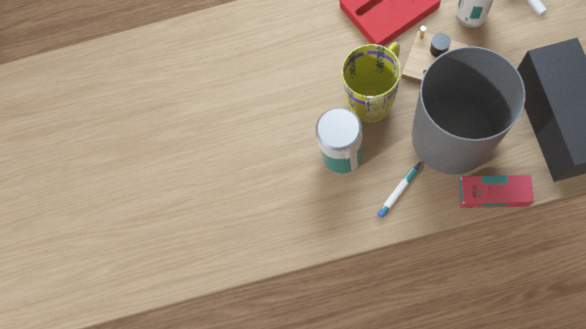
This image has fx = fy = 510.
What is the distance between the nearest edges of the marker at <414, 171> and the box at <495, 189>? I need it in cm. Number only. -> 6
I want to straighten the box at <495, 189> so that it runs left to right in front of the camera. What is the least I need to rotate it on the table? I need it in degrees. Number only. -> 1
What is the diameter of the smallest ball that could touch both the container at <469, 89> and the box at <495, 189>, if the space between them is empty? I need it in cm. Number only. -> 1
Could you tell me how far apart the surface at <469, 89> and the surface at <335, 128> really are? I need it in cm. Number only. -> 24
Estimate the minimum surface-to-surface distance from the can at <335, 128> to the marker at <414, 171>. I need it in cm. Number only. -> 7
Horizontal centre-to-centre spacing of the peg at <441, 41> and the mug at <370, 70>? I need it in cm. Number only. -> 15
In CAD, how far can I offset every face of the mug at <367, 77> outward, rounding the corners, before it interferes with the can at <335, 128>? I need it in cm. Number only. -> 3
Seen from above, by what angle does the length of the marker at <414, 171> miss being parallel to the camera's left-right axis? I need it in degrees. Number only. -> 51
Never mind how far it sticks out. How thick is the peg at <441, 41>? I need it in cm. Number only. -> 3
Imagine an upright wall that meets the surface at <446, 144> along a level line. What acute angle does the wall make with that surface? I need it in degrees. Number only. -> 0
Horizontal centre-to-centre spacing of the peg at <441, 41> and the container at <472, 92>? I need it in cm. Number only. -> 15
